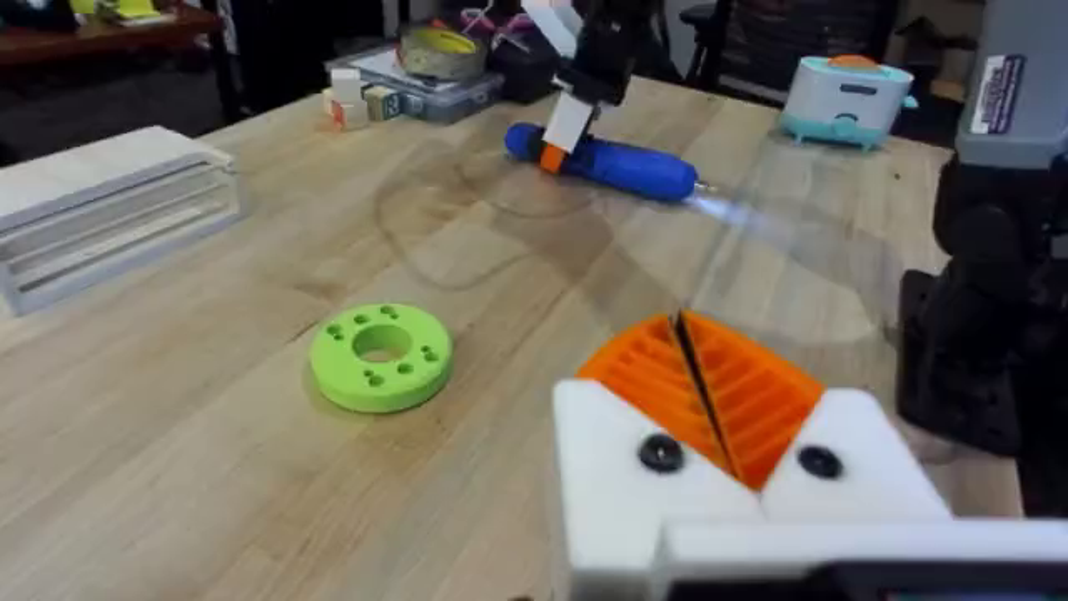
Could you tell me the width of the green perforated disc?
The green perforated disc is approximately 8.6cm in width.
For this image, determine the depth of the green perforated disc.
The green perforated disc appears at a camera distance of 40.6cm.
